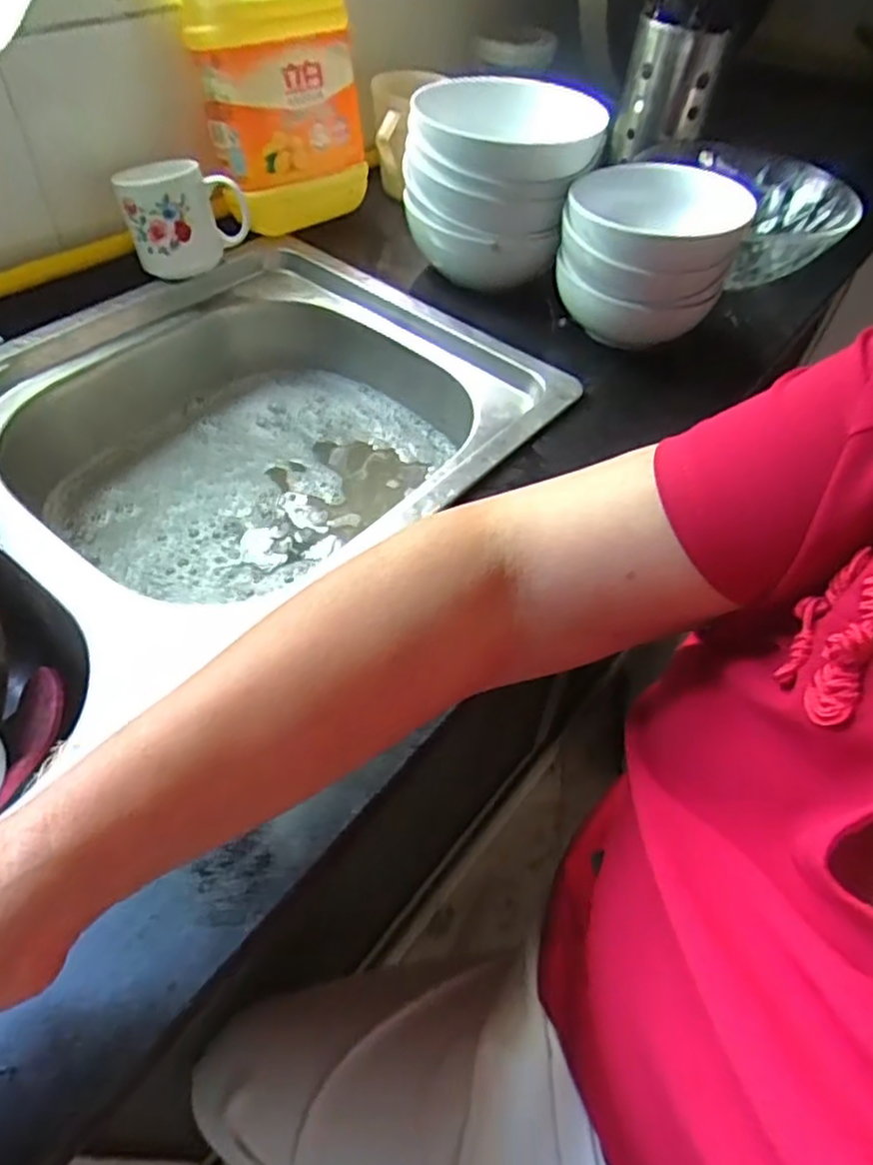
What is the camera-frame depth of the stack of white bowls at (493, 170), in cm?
63.7
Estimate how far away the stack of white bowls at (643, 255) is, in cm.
59.3
